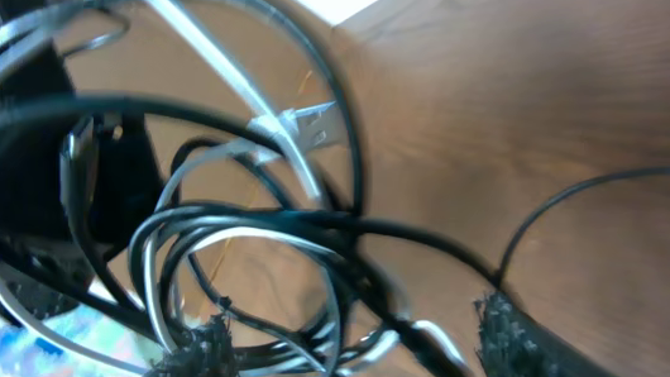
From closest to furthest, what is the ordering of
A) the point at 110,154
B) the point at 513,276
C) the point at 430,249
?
the point at 110,154
the point at 513,276
the point at 430,249

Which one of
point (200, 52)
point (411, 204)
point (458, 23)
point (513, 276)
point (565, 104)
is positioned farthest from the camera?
point (200, 52)

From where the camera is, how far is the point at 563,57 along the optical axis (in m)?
0.348

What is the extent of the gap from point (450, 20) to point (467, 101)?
168 millimetres

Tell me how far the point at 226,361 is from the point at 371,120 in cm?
55.5

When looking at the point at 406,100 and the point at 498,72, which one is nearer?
the point at 498,72

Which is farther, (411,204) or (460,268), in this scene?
(411,204)

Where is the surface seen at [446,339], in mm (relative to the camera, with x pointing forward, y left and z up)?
(328, -91, -123)

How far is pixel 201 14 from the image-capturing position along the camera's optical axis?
0.927 meters

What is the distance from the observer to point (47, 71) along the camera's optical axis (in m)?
0.178

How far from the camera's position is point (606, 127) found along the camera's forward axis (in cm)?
28.6

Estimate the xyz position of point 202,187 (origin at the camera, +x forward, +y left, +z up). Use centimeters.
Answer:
(96.6, 30.8, 0.1)

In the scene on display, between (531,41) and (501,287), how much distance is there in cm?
24.3

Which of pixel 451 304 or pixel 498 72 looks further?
pixel 498 72

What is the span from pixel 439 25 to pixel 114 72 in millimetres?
682

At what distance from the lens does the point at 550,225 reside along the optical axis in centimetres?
29.1

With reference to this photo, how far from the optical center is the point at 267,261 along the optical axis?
29.61 inches

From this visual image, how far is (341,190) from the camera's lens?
1.989 ft

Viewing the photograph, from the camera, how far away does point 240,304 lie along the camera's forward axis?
77.4 centimetres

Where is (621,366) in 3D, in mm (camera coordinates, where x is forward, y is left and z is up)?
(218, -157, -97)

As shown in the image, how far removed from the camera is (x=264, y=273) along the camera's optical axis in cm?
73.1

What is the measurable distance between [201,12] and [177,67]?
0.136m

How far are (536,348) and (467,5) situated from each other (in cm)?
54.2
